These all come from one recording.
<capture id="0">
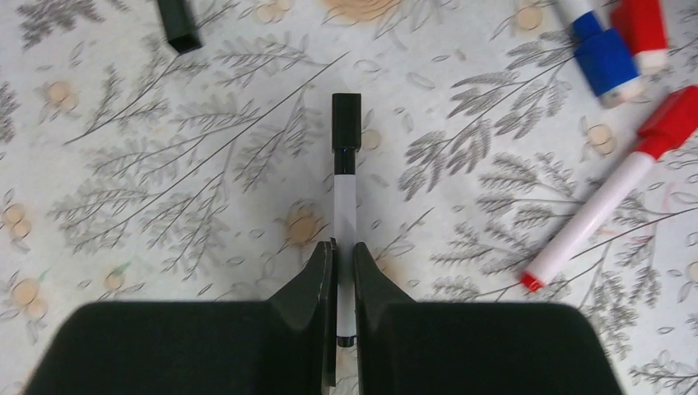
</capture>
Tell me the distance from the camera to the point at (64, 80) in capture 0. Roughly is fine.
17 centimeters.

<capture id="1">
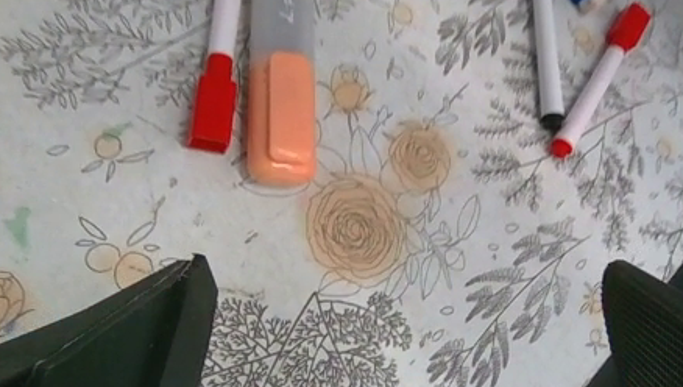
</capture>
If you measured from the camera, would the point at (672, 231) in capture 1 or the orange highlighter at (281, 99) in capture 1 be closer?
The orange highlighter at (281, 99) in capture 1.

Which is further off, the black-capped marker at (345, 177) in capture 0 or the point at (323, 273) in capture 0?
The black-capped marker at (345, 177) in capture 0.

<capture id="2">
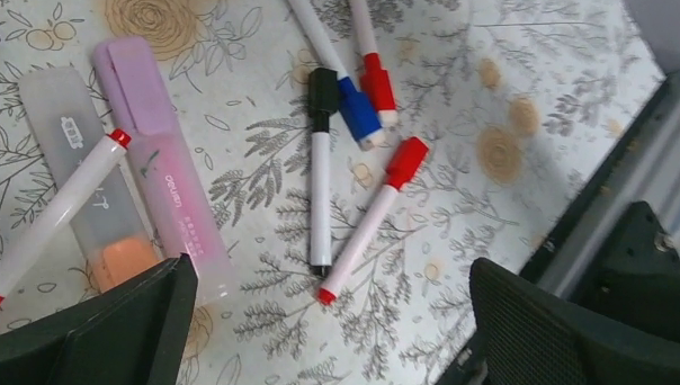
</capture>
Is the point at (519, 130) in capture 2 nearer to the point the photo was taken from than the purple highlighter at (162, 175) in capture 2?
Nope.

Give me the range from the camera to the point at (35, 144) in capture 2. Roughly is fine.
19 centimeters.

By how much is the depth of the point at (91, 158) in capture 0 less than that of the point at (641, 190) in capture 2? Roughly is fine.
22 centimeters.

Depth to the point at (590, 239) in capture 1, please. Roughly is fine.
29 centimeters.

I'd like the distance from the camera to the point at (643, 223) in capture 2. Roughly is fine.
36 centimeters.

